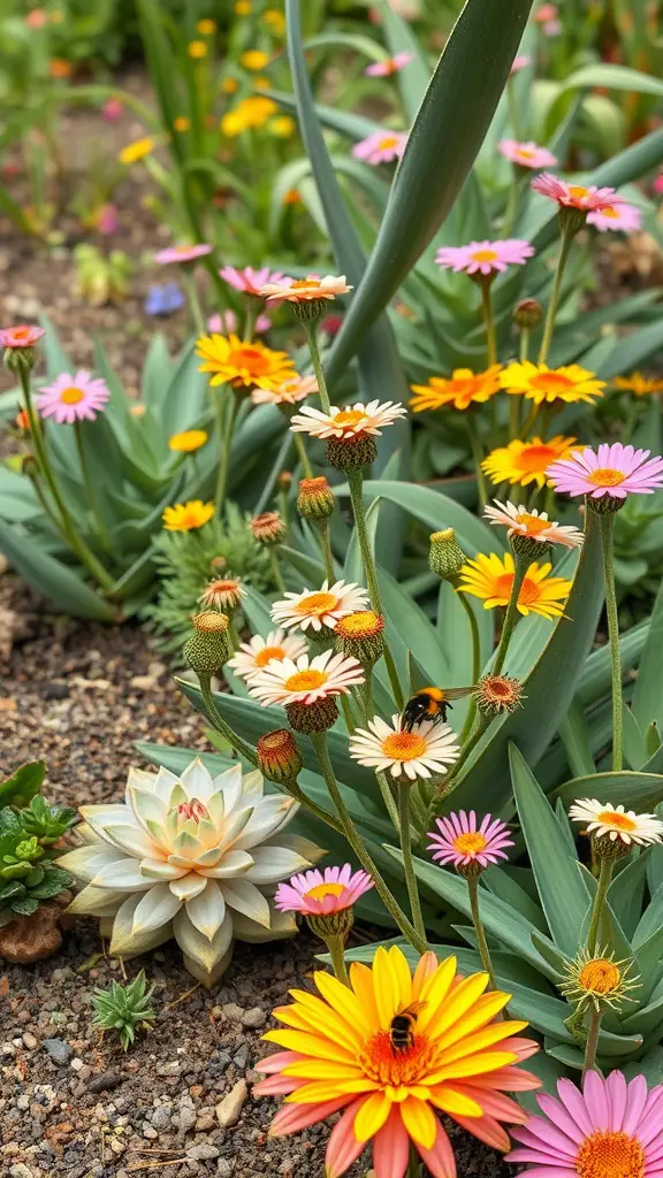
Would a ruler show the white succulent rosette as wider than 60 mm?
A: Yes
B: No
A
Regardless of distance from the camera, is the thin flower stem at (612, 639) or the yellow daisy flower at (502, 582) bigger?
A: the yellow daisy flower
B: the thin flower stem
B
how long is the white daisy flower at (347, 420)
A: 110 mm
B: 45 mm
C: 70 mm
B
